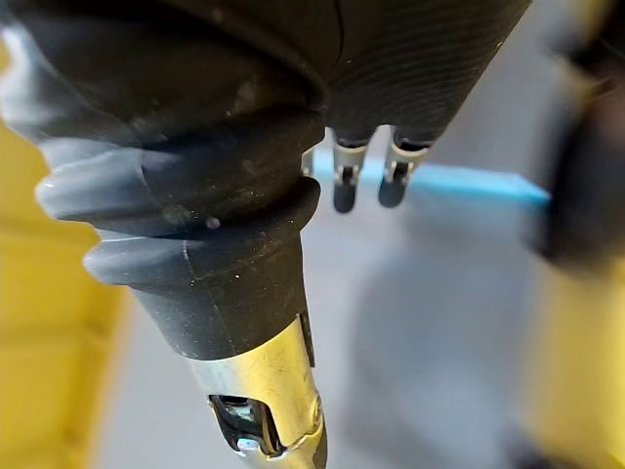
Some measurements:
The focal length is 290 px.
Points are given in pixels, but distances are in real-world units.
Question: Any idea how far the spot at (415, 142) is from the spot at (348, 179)? Reply in plain English.
Answer: The distance separating the spot at (415, 142) and the spot at (348, 179) is roughly 6.0 cm.

Question: please estimate depth for the spot at (297, 278)
Reply in plain English.
Answer: The camera is separated from the spot at (297, 278) by 8.0 cm.

Question: Is it the spot at (415, 142) or the spot at (184, 257) that's closer to the camera? Reply in plain English.
Answer: In this photo, of the spot at (415, 142) and the spot at (184, 257), the one closer to the camera is the spot at (184, 257).

Question: What depth would a depth sensor at the camera report for the spot at (299, 178)? Reply in plain English.
Answer: The estimated depth of the spot at (299, 178) from the camera is 7.4 cm.

Question: How far away does the spot at (348, 179) sit from the point where this was shot? Reply in plain English.
Answer: Seen from the camera, the spot at (348, 179) lies at a depth of 18.7 cm.

Question: I want to know how far the spot at (340, 74) is from the camera. Reply in plain English.
Answer: The camera sees the spot at (340, 74) at a depth of 7.2 cm.

Question: What is the direct line distance between the spot at (340, 74) and the spot at (469, 83)? Reply in plain English.
Answer: The straight-line distance between the spot at (340, 74) and the spot at (469, 83) is 4.0 cm.

Question: Taking depth into account, what's the distance between the spot at (297, 278) and the spot at (299, 178)? Reply in plain English.
Answer: Between the spot at (297, 278) and the spot at (299, 178), the distance is 2.7 cm.

